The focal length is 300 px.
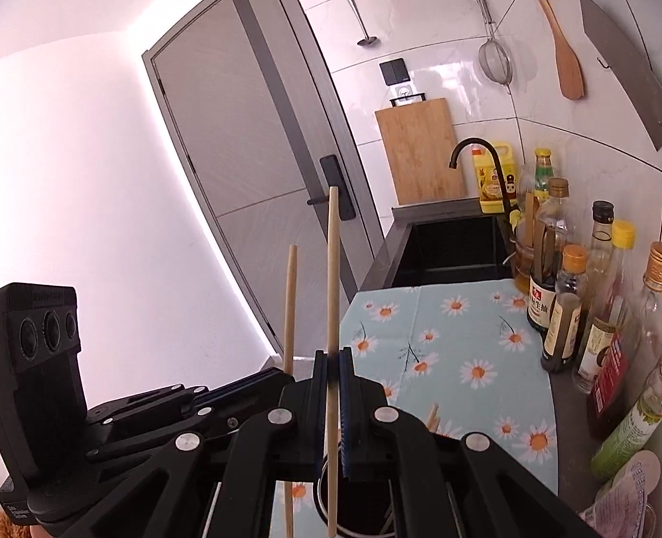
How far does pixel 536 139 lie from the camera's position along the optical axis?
601mm

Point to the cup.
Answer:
(363, 520)

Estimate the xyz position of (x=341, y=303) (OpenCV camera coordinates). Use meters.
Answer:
(0.051, 0.176, 1.491)

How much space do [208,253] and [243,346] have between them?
0.608 metres

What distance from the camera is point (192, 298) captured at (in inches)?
56.96

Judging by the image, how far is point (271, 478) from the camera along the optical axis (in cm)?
5.8

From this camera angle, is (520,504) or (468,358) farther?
(468,358)

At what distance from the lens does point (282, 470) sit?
63 mm

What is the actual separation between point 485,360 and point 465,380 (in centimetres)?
5.1

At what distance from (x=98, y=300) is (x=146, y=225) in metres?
0.434

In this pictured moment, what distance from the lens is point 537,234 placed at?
14.14 inches

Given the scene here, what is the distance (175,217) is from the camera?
1385 millimetres

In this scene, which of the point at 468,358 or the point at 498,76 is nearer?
the point at 468,358

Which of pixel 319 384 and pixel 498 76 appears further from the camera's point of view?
pixel 498 76

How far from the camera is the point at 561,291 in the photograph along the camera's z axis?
11.77 inches

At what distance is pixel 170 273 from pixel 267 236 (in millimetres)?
536

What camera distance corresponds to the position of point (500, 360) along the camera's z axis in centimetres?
40.4

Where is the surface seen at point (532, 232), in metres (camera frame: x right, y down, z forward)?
(0.356, -0.070, 0.432)
